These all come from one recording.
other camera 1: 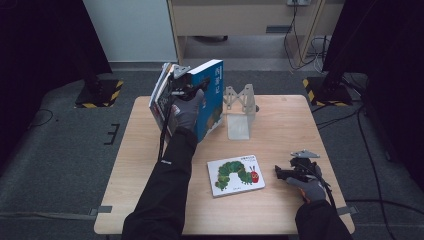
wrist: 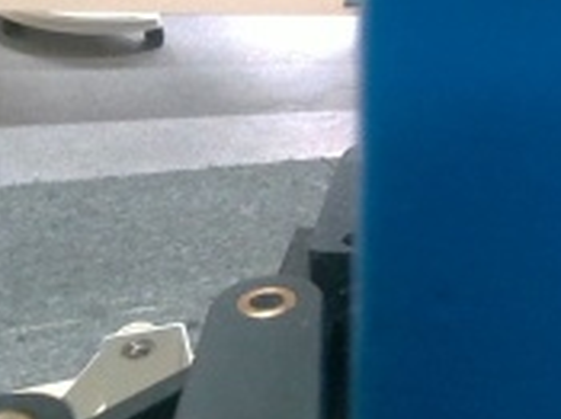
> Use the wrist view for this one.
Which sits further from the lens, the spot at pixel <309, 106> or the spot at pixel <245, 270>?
the spot at pixel <309, 106>
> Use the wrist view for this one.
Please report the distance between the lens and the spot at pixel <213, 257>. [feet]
approximately 4 ft
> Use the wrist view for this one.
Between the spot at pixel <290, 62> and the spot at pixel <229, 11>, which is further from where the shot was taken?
the spot at pixel <290, 62>
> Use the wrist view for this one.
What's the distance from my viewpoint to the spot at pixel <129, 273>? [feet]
approximately 4 ft
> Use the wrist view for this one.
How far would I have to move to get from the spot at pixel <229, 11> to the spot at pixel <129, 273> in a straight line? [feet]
approximately 2 ft
